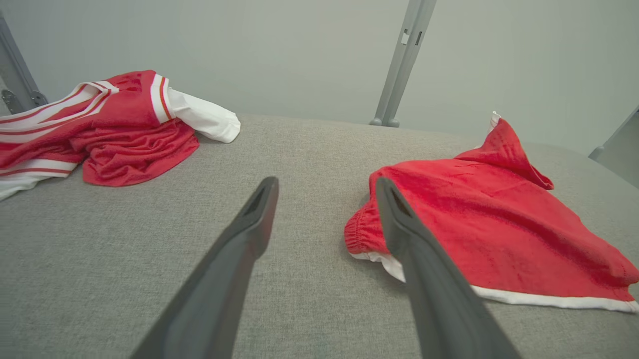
Range to the point at (272, 310) (centimeters)?
about 17.2 cm
Find out if the point at (364, 262) is farther than 13 cm from the camera
Write 1 for yes and 0 for no.
1
Which of these is closer to the viewer: the point at (71, 56) or the point at (527, 246)?
the point at (527, 246)
Estimate the distance that separates the point at (574, 272) and the point at (272, 310). [centimeters]
about 27.7 cm
how far away is the point at (364, 262) from the point at (444, 189)
[centimeters]
about 10.1 cm
Find the real distance, not the image one, between the point at (71, 56) and the point at (438, 195). [centimeters]
about 83.4 cm
How far away from the viewer does the point at (438, 195) sit (centimeters)?
about 22.6 cm
